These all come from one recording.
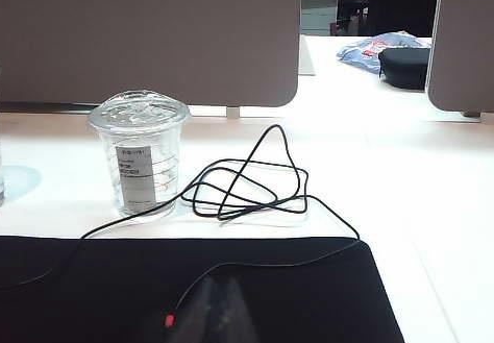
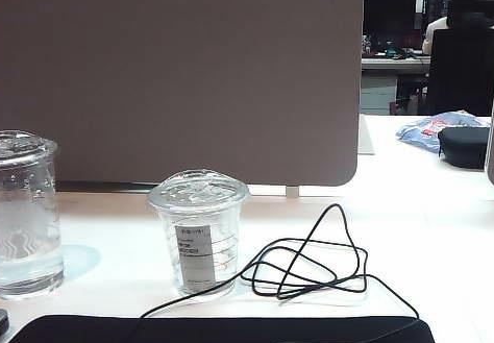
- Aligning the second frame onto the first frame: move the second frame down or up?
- up
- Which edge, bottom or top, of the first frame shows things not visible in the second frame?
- bottom
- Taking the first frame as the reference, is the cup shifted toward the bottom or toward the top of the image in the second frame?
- toward the bottom
